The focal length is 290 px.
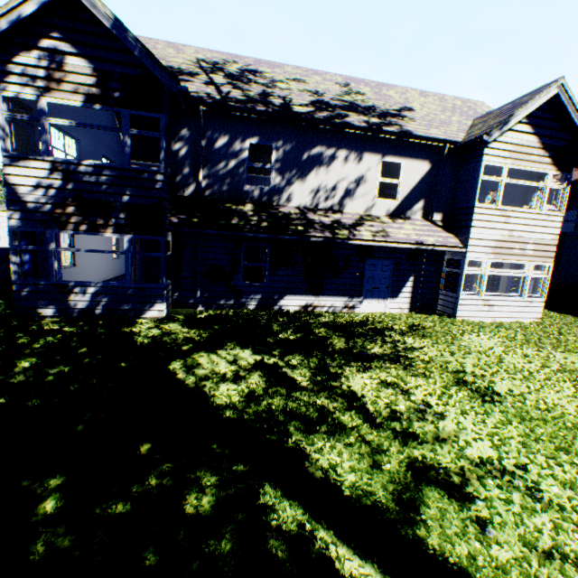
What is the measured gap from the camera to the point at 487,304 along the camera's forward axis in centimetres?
1165

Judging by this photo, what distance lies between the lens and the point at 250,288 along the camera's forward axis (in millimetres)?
10906

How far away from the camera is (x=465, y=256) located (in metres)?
11.1

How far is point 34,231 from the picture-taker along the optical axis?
830cm

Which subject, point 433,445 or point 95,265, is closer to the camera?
point 433,445

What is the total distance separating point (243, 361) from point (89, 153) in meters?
12.9

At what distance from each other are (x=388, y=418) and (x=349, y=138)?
954 centimetres

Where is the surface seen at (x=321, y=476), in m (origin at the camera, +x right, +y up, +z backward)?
(0.45, -2.58, -3.98)

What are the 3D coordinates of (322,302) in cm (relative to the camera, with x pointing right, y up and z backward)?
(135, -56, -1155)

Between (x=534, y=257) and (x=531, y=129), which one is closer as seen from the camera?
(x=531, y=129)

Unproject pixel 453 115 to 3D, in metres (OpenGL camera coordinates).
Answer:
(7.77, 8.20, -13.63)

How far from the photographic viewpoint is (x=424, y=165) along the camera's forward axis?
1134cm

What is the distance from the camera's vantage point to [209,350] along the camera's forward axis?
736 cm

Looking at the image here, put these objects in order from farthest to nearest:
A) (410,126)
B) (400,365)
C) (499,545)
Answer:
1. (410,126)
2. (400,365)
3. (499,545)

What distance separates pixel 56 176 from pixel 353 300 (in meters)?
10.5

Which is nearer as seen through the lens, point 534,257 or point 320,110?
point 320,110

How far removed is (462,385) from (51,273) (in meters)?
11.6

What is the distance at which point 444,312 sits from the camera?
1209cm

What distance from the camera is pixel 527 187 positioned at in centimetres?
1334

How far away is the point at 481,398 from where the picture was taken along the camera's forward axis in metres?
6.27

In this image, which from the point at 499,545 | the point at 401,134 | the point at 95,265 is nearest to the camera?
the point at 499,545

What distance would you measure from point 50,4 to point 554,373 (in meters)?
16.1

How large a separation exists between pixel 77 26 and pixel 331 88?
31.2ft
